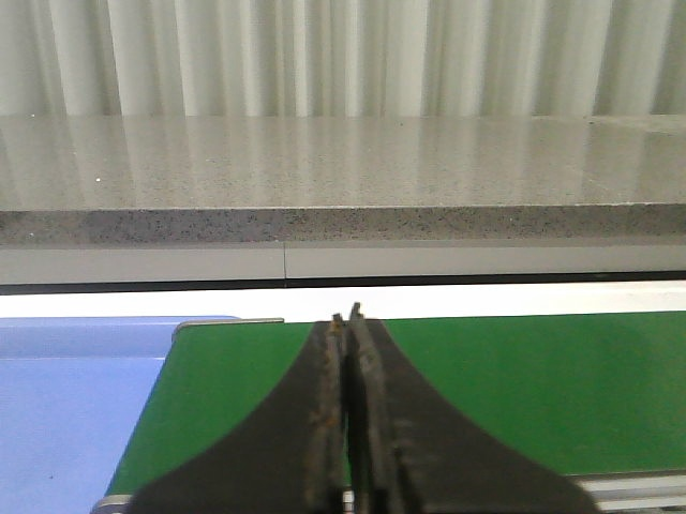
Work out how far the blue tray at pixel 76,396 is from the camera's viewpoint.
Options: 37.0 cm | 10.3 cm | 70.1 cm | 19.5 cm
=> 37.0 cm
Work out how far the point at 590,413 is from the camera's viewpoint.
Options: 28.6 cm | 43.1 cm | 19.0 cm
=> 28.6 cm
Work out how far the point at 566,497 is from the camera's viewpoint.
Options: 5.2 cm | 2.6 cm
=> 5.2 cm
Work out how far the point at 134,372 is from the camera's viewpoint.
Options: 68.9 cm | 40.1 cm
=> 40.1 cm
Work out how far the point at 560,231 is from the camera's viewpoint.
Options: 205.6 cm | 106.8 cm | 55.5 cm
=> 55.5 cm
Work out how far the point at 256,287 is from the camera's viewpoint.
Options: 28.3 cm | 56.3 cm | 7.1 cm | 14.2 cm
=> 56.3 cm
